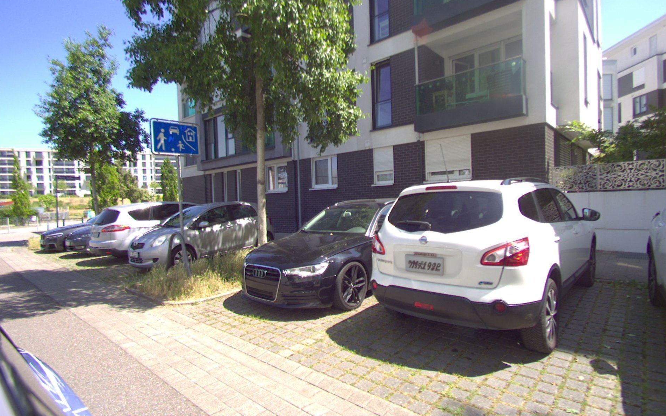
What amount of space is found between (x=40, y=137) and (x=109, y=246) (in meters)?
9.86

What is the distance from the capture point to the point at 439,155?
411 inches

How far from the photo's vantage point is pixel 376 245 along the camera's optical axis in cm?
375

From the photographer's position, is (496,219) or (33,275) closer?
(496,219)

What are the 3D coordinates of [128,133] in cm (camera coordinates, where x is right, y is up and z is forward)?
(-934, 331, 1578)

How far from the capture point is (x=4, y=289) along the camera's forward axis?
6.86m

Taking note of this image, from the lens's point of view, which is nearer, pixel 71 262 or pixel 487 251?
pixel 487 251

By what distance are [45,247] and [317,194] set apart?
9987 millimetres

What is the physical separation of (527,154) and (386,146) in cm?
418

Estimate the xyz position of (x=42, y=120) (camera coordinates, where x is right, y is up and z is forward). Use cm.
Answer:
(-1225, 360, 1453)

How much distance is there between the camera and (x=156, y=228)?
8322 mm

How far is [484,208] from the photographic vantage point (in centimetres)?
306

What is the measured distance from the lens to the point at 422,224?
339 cm

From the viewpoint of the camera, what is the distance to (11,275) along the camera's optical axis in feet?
27.9

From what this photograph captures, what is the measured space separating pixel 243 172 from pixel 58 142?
778 cm

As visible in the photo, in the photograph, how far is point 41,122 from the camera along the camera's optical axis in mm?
15912

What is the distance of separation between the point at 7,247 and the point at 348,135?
1689 centimetres

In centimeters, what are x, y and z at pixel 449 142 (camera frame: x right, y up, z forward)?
(340, 187, 1027)

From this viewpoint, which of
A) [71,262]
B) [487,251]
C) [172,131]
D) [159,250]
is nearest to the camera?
[487,251]

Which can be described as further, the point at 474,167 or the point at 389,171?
the point at 389,171

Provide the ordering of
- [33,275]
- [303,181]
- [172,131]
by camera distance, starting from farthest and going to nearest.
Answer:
[303,181], [33,275], [172,131]

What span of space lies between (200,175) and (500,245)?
63.2ft

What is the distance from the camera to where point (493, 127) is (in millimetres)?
9307
